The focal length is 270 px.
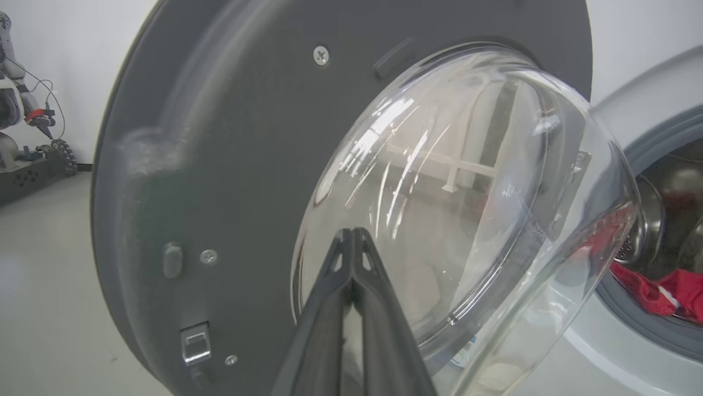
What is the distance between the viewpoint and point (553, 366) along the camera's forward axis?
41.8cm

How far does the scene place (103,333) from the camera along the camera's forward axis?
0.535 meters

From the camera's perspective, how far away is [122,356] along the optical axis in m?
0.510

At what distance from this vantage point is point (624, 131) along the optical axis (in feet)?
1.020

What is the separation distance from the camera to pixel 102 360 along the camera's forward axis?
492 mm

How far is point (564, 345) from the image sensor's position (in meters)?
0.407

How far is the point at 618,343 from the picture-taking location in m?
0.365

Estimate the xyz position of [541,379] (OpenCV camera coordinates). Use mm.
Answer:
(323, 311, 433)

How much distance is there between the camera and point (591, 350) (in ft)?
1.276

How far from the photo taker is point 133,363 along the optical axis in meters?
0.505
